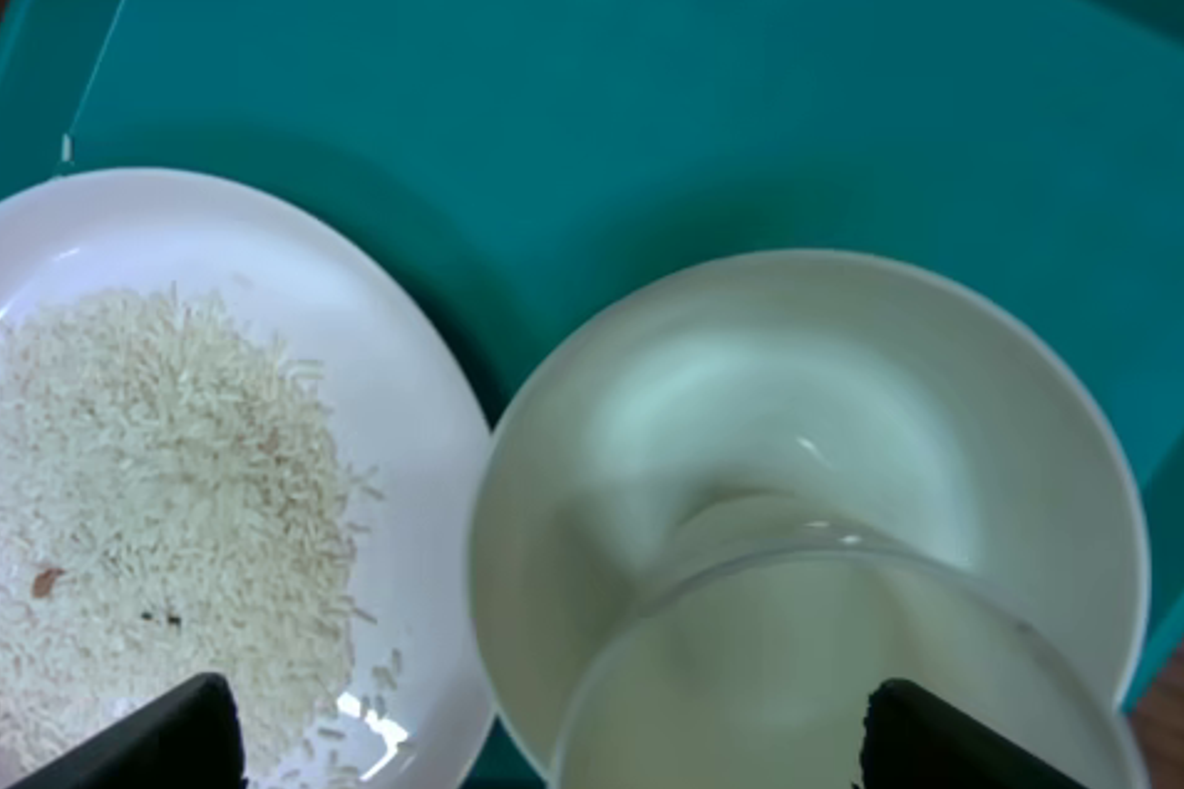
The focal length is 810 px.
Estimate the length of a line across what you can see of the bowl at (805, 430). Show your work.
True size ≈ 11.3 cm
Opposite edges: (471, 535), (1121, 455)
Apparent size = √((1121 - 471)² + (535 - 455)²) = 655 px
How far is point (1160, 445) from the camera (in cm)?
17.3
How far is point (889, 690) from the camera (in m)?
0.090
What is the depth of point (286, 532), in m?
0.203
